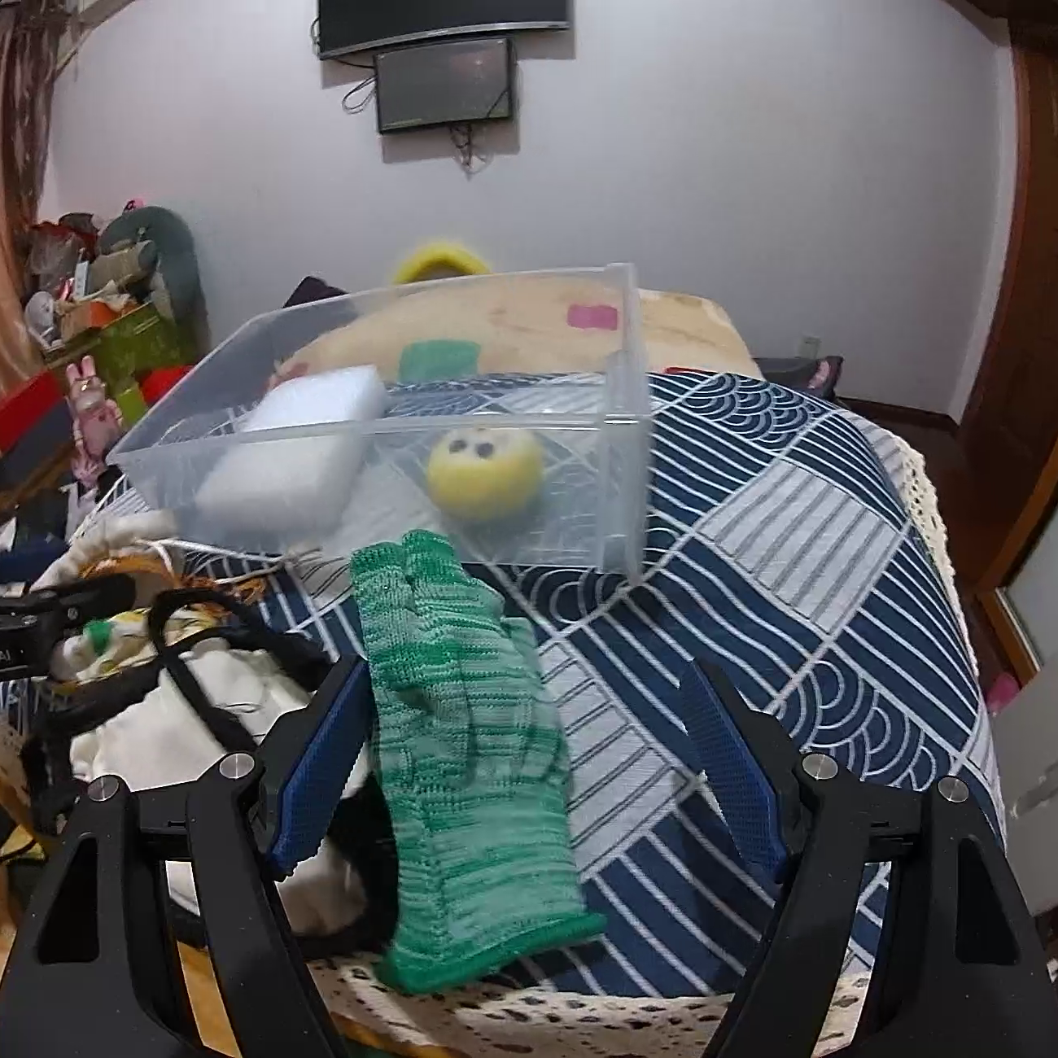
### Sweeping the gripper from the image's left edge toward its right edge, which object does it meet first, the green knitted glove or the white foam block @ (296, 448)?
the white foam block

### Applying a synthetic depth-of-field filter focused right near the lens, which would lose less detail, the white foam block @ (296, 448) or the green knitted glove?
the green knitted glove

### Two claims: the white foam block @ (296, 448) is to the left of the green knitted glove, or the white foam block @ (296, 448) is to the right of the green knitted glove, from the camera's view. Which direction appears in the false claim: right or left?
right

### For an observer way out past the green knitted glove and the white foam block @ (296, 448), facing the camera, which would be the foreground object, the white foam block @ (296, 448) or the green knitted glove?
the white foam block

